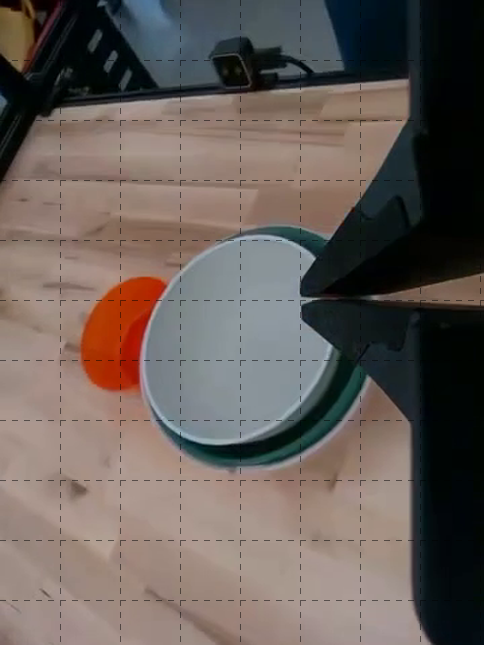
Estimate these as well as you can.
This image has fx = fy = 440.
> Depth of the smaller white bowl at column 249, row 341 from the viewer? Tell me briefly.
Approximately 30.1 cm.
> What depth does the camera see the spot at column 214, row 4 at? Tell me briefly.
254.0 cm, roughly.
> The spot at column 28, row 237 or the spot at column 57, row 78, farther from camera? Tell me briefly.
The spot at column 57, row 78 is further.
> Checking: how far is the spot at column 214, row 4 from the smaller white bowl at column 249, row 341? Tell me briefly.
They're about 289.9 cm apart.
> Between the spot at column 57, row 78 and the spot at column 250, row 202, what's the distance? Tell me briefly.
I'd say 54.6 cm.
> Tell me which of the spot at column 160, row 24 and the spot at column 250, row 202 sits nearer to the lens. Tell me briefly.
The spot at column 250, row 202 sits closer.
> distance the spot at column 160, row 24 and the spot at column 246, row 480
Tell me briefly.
Roughly 311.7 cm in a straight line.
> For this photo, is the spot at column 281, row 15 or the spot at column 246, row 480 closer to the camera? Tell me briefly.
The spot at column 246, row 480 sits closer.
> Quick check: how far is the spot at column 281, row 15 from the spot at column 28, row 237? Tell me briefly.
approx 220.7 cm
